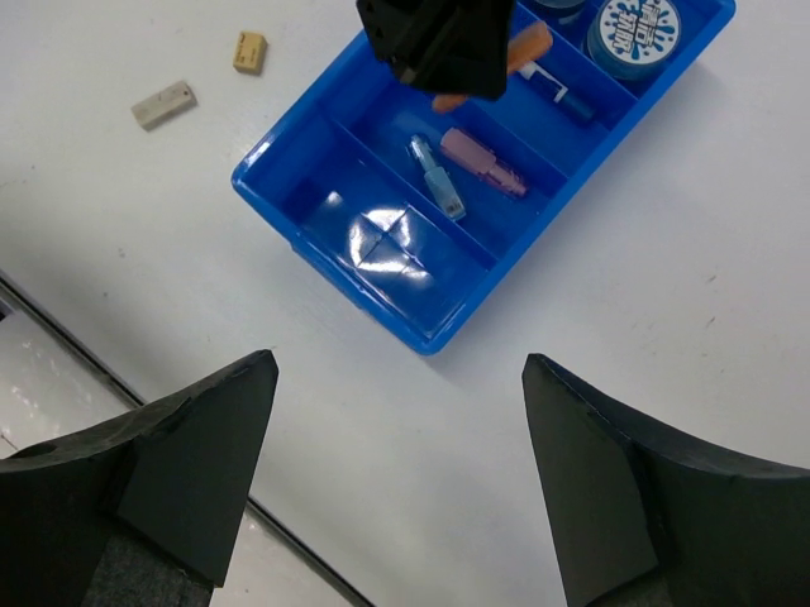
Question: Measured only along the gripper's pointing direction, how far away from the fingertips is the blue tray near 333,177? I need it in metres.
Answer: About 0.28 metres.

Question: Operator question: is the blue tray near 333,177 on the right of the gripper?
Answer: No.

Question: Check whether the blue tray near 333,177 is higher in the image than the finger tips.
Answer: Yes.

